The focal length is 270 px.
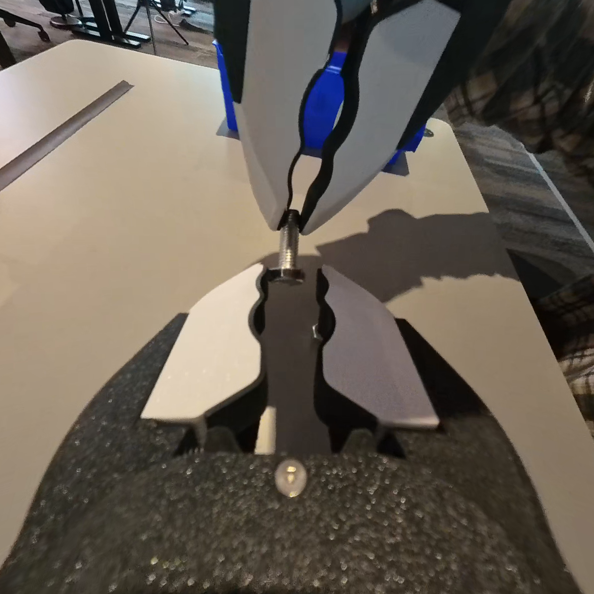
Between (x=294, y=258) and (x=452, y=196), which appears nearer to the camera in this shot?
(x=294, y=258)

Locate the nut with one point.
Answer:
(315, 331)

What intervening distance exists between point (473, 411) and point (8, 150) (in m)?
0.49

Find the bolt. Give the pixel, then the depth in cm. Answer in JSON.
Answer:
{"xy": [288, 245], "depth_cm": 13.1}

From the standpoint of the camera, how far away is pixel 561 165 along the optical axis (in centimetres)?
228.4

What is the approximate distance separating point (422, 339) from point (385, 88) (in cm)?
8.8

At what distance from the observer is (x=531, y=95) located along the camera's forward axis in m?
0.21

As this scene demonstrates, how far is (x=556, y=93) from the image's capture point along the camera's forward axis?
20.7 cm

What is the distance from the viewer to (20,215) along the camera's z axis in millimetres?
264

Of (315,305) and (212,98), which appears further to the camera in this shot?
(212,98)

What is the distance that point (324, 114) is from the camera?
1.196ft

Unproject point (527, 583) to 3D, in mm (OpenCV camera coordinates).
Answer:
(33, 41, 41)

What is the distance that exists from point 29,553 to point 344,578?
0.05m

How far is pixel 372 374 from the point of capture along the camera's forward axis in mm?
75

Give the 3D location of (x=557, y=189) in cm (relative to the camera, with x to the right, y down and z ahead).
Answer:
(192.9, -80.2, 203.2)

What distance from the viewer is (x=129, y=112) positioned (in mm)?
394

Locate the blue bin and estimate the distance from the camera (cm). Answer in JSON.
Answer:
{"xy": [324, 104], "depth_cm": 35.4}

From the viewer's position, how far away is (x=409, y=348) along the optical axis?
0.273 ft

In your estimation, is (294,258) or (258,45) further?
(294,258)

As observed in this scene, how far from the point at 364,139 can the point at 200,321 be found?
0.09 m
